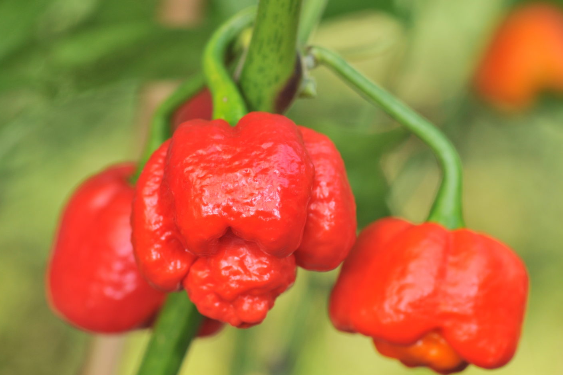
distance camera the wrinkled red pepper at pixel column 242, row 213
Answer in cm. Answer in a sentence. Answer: The z-distance from the camera to the wrinkled red pepper at pixel column 242, row 213 is 18.4 cm.
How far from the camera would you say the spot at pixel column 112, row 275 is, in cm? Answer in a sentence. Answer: The spot at pixel column 112, row 275 appears at a camera distance of 23.5 cm.
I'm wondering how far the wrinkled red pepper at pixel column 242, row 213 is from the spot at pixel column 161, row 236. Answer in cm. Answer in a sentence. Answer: The distance of the spot at pixel column 161, row 236 from the wrinkled red pepper at pixel column 242, row 213 is about 1.9 cm.
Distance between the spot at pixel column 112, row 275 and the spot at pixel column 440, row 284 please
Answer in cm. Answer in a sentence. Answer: Taking depth into account, the spot at pixel column 112, row 275 and the spot at pixel column 440, row 284 are 7.2 cm apart.
